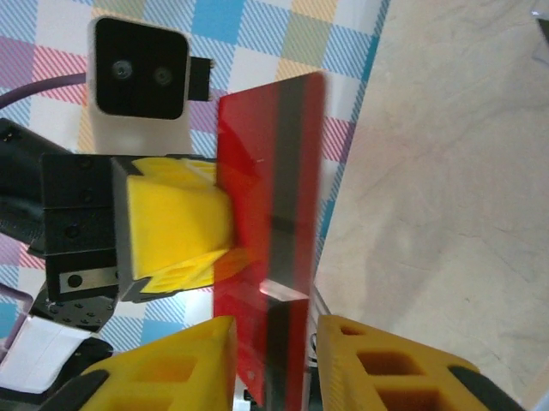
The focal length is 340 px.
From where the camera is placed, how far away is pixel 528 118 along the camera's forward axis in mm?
281

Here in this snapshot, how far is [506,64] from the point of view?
12.39 inches

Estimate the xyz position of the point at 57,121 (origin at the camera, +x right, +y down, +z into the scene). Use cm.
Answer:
(-39.7, -16.0, 62.4)

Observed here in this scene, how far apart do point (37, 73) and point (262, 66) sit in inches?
16.42

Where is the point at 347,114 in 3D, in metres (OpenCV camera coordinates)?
(0.164, -0.196, 0.711)

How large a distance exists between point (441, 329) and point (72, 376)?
0.430m

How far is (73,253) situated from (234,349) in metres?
0.101

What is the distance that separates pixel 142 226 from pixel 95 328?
0.229 m

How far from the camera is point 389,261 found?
17.52 inches

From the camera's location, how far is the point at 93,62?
0.148 metres

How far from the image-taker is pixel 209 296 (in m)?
0.720

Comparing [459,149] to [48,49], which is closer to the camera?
[459,149]

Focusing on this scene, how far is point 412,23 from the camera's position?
0.501 meters

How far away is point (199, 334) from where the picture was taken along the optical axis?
80 millimetres

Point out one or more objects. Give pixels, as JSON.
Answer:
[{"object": "red card", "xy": [273, 163]}]

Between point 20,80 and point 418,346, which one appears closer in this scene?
point 418,346

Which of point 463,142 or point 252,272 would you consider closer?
point 252,272

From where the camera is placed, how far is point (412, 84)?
470 mm
